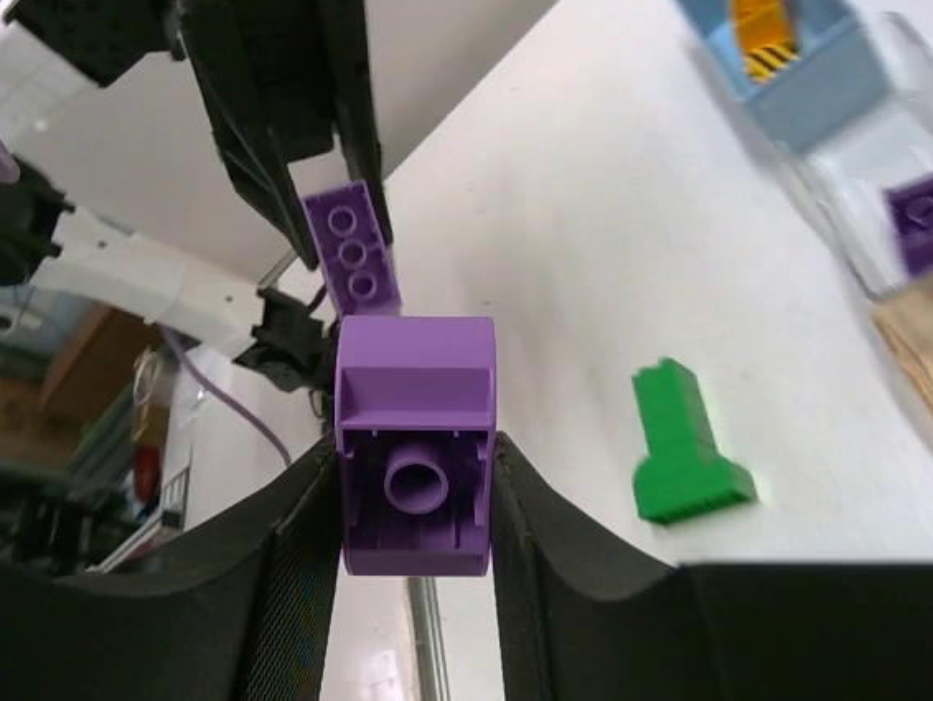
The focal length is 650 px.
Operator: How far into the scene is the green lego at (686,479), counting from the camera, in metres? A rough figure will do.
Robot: 0.39
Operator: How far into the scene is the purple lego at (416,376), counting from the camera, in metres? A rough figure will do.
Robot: 0.13
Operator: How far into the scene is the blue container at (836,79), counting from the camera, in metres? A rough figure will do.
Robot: 0.39
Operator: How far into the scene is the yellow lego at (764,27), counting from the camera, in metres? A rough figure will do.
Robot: 0.44
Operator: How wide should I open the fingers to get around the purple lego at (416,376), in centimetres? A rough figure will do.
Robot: 3
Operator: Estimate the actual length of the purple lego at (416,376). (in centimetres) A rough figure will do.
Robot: 6
